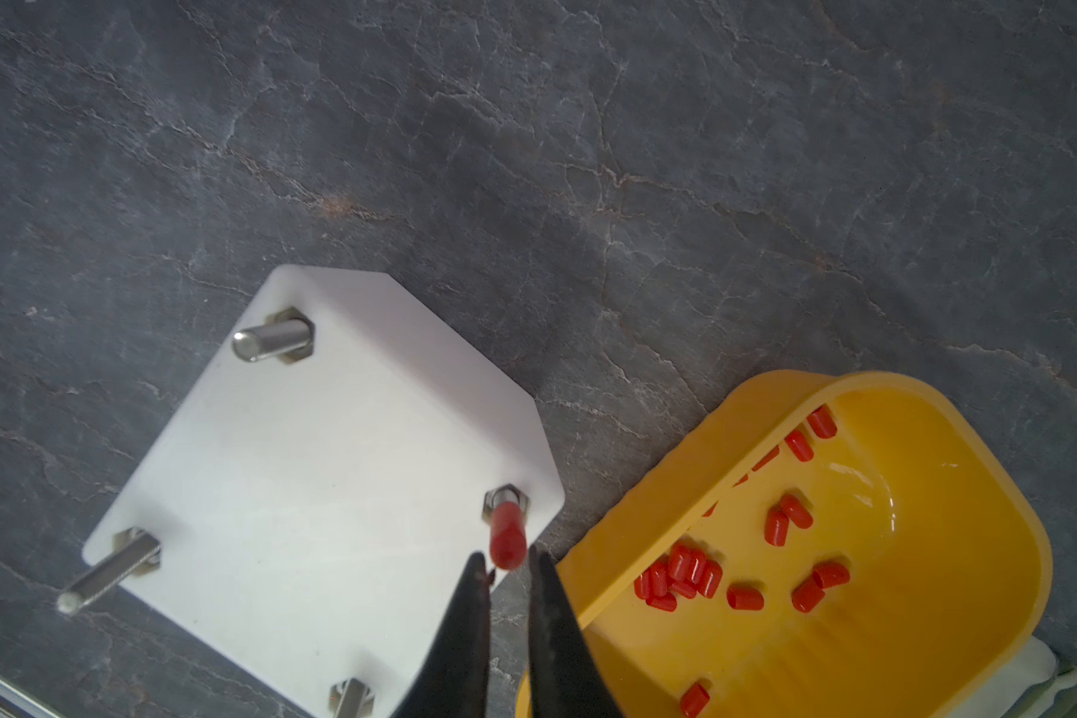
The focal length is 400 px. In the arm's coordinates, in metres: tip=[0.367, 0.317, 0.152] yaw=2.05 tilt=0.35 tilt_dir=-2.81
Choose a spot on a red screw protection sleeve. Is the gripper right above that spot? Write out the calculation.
Red screw protection sleeve: at (506, 539)
Spot straight below the gripper: (502, 516)
Error right in the image ~ 0.000 m
Error up in the image ~ 0.008 m, ignoring height (the point only appears below the landing spot because of the viewpoint)
Image right, in the arm's axes = (cos(yaw), sin(yaw)) = (cos(2.05), sin(2.05)) = (-0.461, 0.887)
Image up, in the arm's axes = (-sin(yaw), cos(yaw)) = (-0.887, -0.461)
Move = error right * image right + error up * image up = 0.000 * (-0.461, 0.887) + 0.008 * (-0.887, -0.461) = (-0.007, -0.004) m
Goal = tip + move = (0.367, 0.317) + (-0.007, -0.004) = (0.360, 0.313) m
Length of the move = sqrt((-0.007)**2 + (-0.004)**2) = 0.008 m
Lined up (within 0.02 m)? 0.008 < 0.02, so yes
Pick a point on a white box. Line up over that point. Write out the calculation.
White box: at (312, 486)
Spot straight below the gripper: (502, 516)
Error right in the image ~ -0.057 m
Error up in the image ~ 0.009 m
Image right, in the arm's axes = (cos(yaw), sin(yaw)) = (cos(2.05), sin(2.05)) = (-0.461, 0.887)
Image up, in the arm's axes = (-sin(yaw), cos(yaw)) = (-0.887, -0.461)
Move = error right * image right + error up * image up = -0.057 * (-0.461, 0.887) + 0.009 * (-0.887, -0.461) = (0.018, -0.055) m
Goal = tip + move = (0.367, 0.317) + (0.018, -0.055) = (0.385, 0.262) m
Length of the move = sqrt(0.018**2 + (-0.055)**2) = 0.058 m
Lined up before moving (within 0.02 m)? 0.058 >= 0.02, so no
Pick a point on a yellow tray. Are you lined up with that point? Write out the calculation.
Yellow tray: at (922, 623)
Spot straight below the gripper: (502, 516)
Error right in the image ~ 0.235 m
Error up in the image ~ -0.102 m
Image right, in the arm's axes = (cos(yaw), sin(yaw)) = (cos(2.05), sin(2.05)) = (-0.461, 0.887)
Image up, in the arm's axes = (-sin(yaw), cos(yaw)) = (-0.887, -0.461)
Move = error right * image right + error up * image up = 0.235 * (-0.461, 0.887) + (-0.102) * (-0.887, -0.461) = (-0.018, 0.255) m
Goal = tip + move = (0.367, 0.317) + (-0.018, 0.255) = (0.349, 0.572) m
Length of the move = sqrt((-0.018)**2 + 0.255**2) = 0.256 m
Lined up (within 0.02 m)? 0.256 >= 0.02, so no
